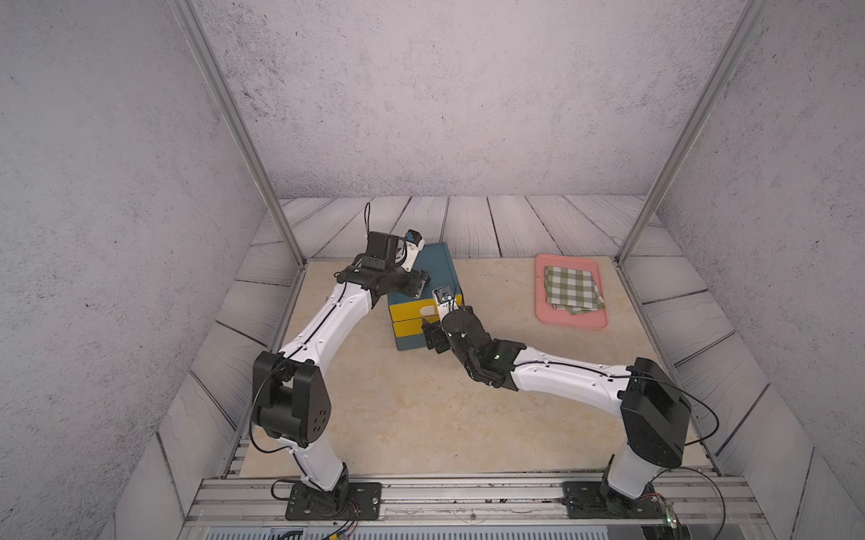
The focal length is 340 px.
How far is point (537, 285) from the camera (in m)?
1.145
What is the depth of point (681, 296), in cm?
97.3
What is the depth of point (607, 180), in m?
1.039
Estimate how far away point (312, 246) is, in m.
1.233
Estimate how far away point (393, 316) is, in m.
0.860
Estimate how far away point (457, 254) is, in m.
1.261
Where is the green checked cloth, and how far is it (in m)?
(570, 290), 1.127 m
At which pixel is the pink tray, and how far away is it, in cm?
(597, 318), 106.4 cm
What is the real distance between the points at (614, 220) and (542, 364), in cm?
80.8
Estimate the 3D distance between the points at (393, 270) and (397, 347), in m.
0.316
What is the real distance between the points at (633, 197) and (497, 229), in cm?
43.8
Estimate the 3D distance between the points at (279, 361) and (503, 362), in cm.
35.7
